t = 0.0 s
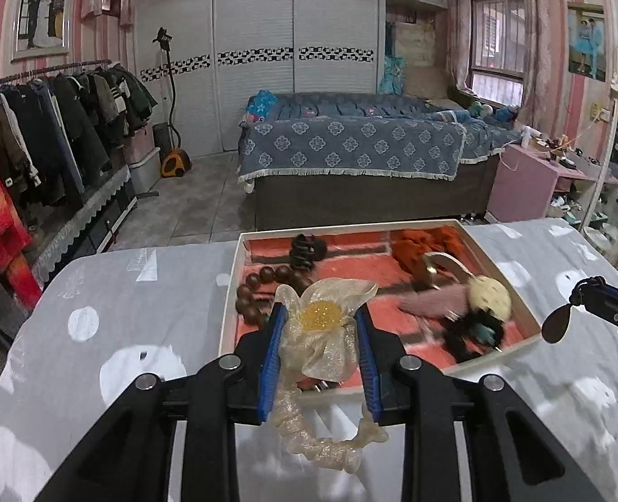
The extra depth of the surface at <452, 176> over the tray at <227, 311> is 1.292 m.
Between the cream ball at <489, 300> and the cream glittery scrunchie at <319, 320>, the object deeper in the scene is the cream ball.
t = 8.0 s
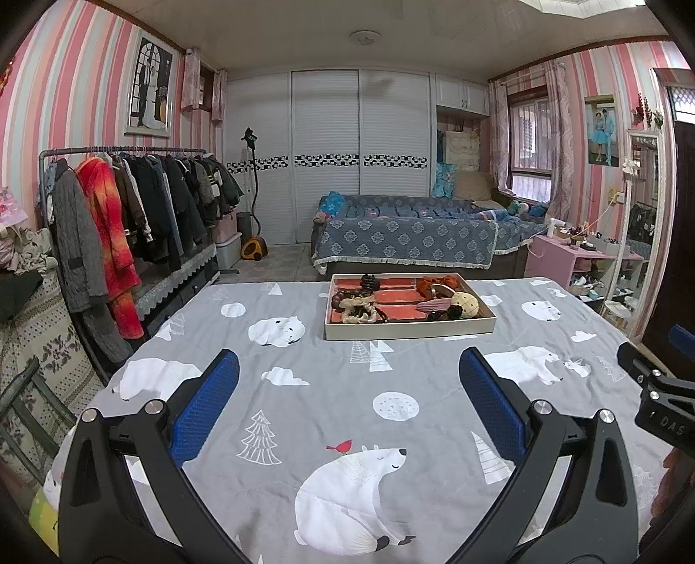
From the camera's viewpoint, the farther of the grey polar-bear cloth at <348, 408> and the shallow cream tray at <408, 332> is the shallow cream tray.
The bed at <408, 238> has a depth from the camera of 1.763 m.
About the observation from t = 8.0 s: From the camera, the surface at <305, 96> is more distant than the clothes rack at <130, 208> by 1.979 m.
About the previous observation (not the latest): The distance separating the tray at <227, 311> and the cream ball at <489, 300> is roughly 0.276 m.
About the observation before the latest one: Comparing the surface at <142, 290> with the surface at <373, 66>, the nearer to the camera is the surface at <142, 290>.
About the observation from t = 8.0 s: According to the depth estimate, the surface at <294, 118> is 3.144 m from the camera.
